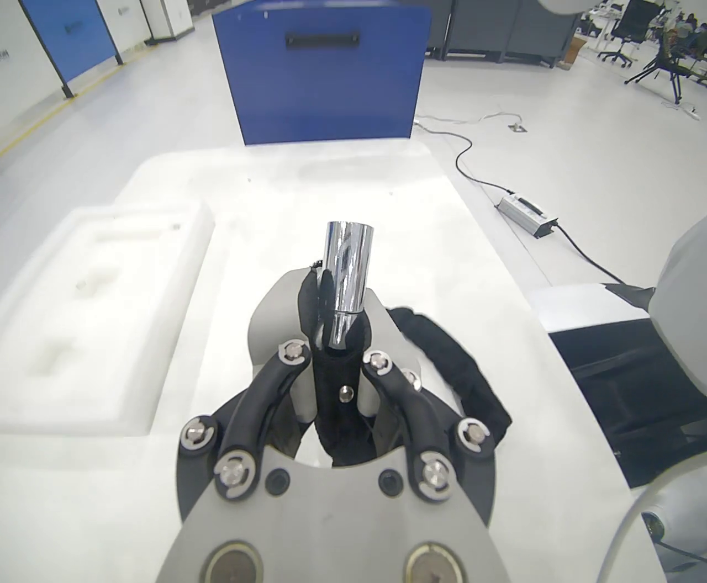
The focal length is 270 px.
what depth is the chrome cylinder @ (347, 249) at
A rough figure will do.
11 cm
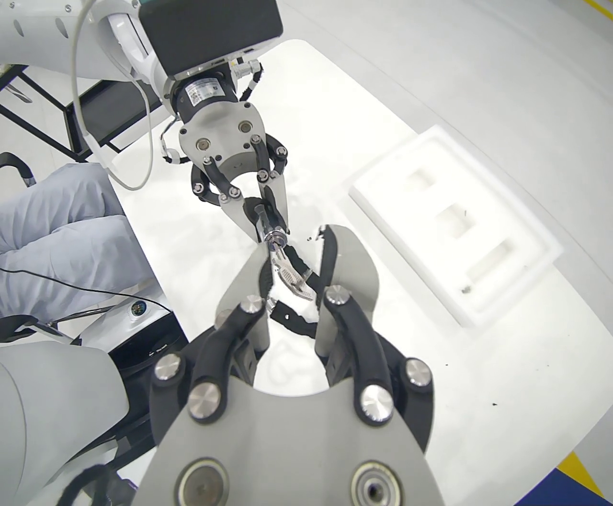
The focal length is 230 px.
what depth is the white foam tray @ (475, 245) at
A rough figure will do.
37 cm
